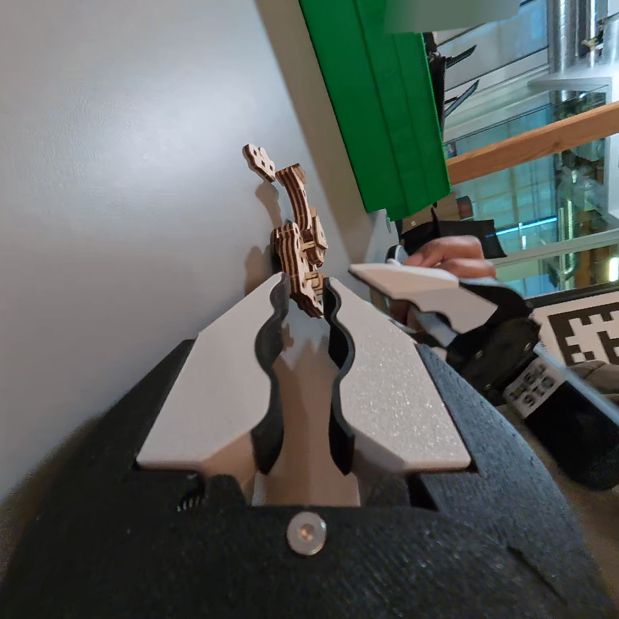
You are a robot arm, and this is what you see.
Q1. Camera-to-green folded panel @ 377,90 range?
(A) 54 centimetres
(B) 34 centimetres
(C) 22 centimetres
(D) 87 centimetres
A1. B

Q2. Camera-to-plain grey worktop @ 91,132 range?
(A) 10 centimetres
(B) 5 centimetres
A2. A

Q3. Camera-to-pixel 483,168 range?
(A) 248 centimetres
(B) 415 centimetres
A3. A

Q4. Camera-to-pixel 429,193 range?
(A) 55 centimetres
(B) 79 centimetres
(C) 38 centimetres
A4. C

Q5. Camera-to-pixel 530,537 range?
(A) 5 centimetres
(B) 9 centimetres
A5. A

